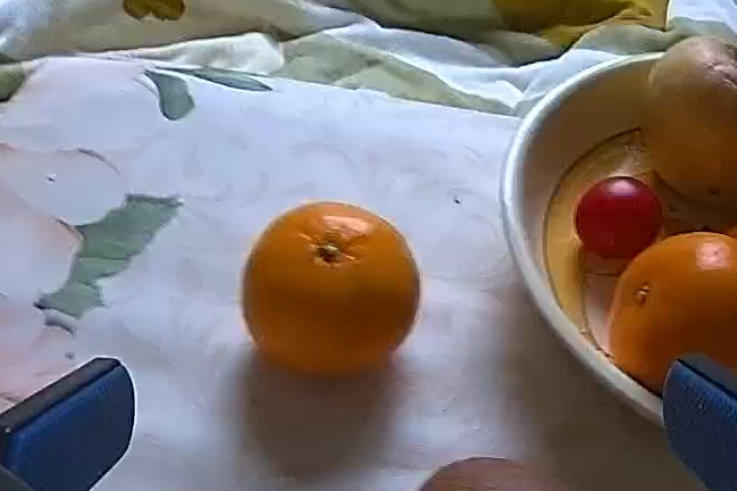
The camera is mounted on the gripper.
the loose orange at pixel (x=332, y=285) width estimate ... 5.7 cm
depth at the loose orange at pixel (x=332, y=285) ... 25.5 cm
